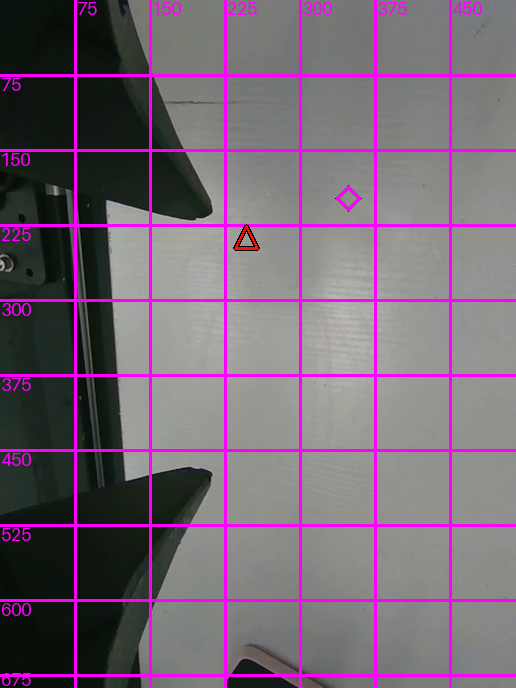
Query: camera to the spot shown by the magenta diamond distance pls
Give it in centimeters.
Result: 24.5 centimeters
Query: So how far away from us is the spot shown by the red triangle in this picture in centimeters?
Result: 27.1 centimeters
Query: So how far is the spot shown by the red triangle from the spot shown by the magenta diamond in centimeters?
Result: 6.7 centimeters
